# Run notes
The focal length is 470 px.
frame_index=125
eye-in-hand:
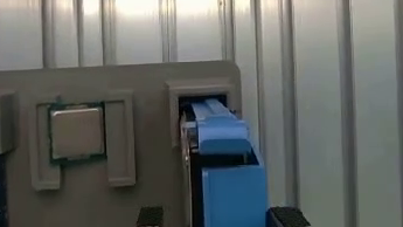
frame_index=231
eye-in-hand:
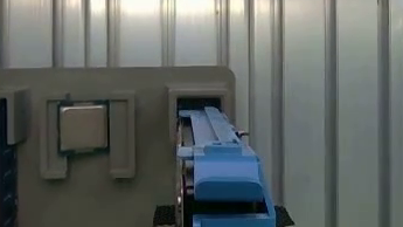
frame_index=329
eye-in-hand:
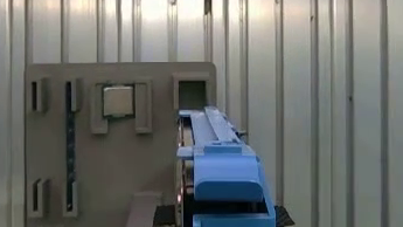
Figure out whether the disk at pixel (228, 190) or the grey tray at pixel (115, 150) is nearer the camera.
the disk
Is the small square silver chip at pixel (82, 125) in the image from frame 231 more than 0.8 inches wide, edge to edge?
yes
